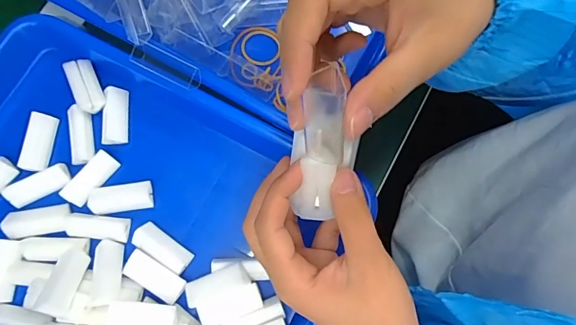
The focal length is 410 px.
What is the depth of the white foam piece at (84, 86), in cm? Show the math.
Endpoints: (73, 60), (95, 114)
Actual size ~ 4.7 cm
Apparent size = sqrt((95 - 73)**2 + (114 - 60)**2) = 58 px
Depth = focal length * actual size / apparent size = 410 * 4.7 / 58 = 33.2 cm
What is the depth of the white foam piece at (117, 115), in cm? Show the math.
Endpoints: (115, 86), (114, 144)
Actual size ~ 4.8 cm
Apparent size = sqrt((115 - 114)**2 + (144 - 86)**2) = 58 px
Depth = focal length * actual size / apparent size = 410 * 4.8 / 58 = 33.9 cm
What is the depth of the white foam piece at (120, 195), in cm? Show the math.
Endpoints: (86, 202), (152, 193)
Actual size ~ 5.3 cm
Apparent size = sqrt((152 - 86)**2 + (202 - 193)**2) = 67 px
Depth = focal length * actual size / apparent size = 410 * 5.3 / 67 = 32.4 cm
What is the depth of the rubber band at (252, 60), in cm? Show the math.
Endpoints: (240, 46), (279, 46)
Actual size ~ 3.4 cm
Apparent size = 279 - 240 = 39 px
Depth = focal length * actual size / apparent size = 410 * 3.4 / 39 = 35.7 cm
